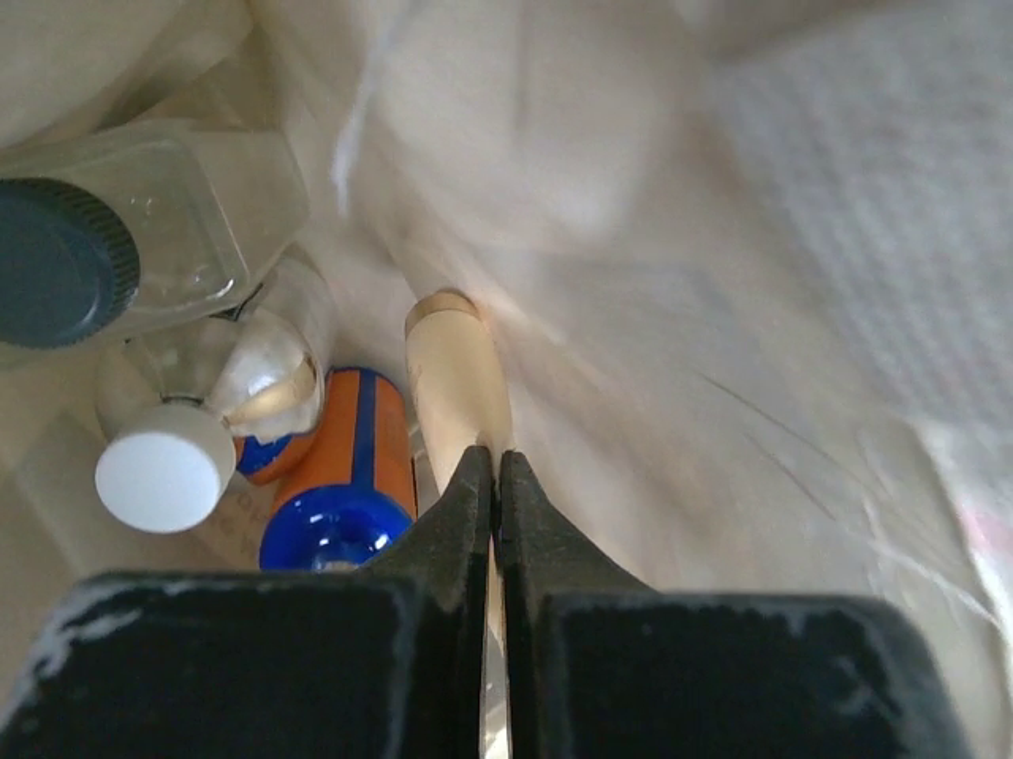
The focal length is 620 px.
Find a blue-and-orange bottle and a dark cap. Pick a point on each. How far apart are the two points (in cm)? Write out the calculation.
Blue-and-orange bottle: at (345, 498), depth ≈ 21.4 cm
Dark cap: at (68, 252), depth ≈ 12.7 cm
Gap in the image plane ≈ 7.6 cm
Depth gap = 21.4 − 12.7 = 8.7 cm
Distance = √(gap in the image plane² + depth gap²) = √(7.6² + 8.7²) = 11.6 cm
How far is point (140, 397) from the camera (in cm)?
18.9
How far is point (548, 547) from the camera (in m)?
0.09
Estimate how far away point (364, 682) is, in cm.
3.1
